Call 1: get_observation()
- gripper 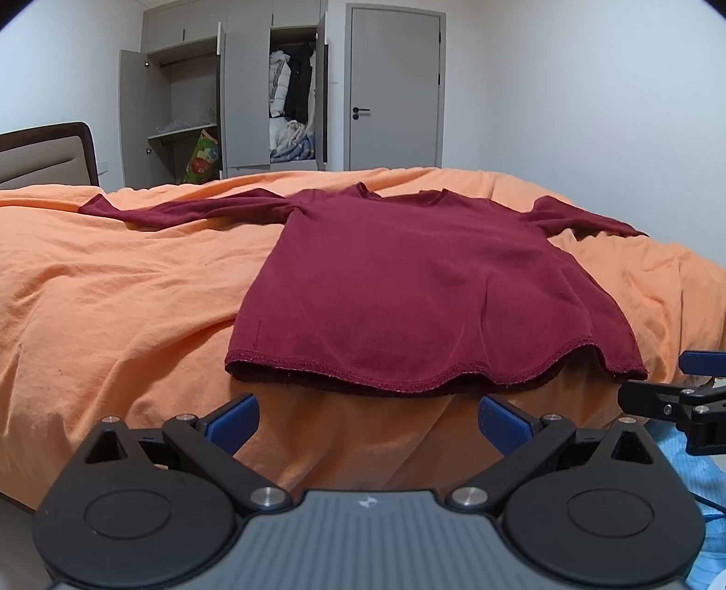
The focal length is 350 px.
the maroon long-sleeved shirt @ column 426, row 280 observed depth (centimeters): 27.1
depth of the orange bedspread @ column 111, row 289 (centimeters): 25.0
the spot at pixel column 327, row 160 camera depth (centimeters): 272.6
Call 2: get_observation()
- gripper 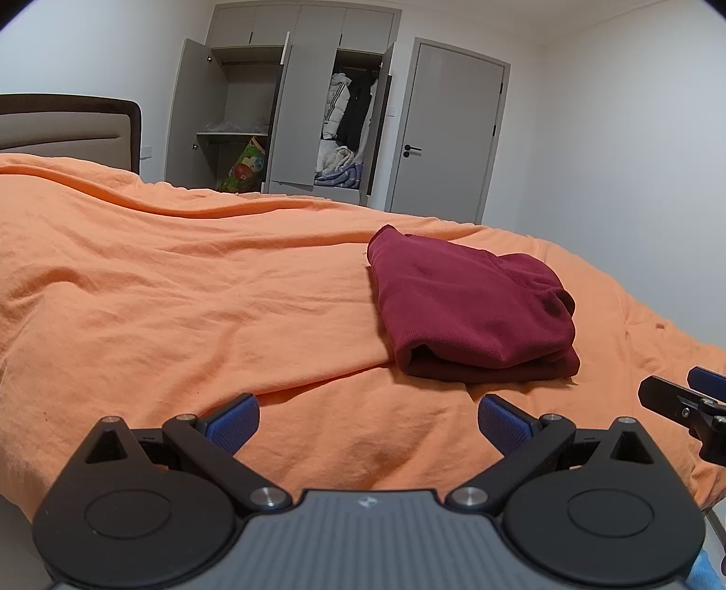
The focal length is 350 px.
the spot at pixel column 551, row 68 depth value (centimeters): 221.0
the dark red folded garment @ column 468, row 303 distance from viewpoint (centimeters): 31.5
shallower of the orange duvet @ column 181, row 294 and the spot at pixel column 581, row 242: orange duvet @ column 181, row 294
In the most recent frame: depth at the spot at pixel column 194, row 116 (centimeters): 246.4
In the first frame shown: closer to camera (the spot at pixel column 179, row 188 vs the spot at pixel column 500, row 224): spot at pixel column 500, row 224
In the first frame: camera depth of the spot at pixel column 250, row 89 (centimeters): 239.5
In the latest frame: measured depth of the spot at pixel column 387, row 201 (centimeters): 288.0
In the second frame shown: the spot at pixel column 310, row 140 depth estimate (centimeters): 262.8
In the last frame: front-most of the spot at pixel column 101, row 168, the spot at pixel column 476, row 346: spot at pixel column 476, row 346
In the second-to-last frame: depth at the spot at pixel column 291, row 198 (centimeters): 56.2
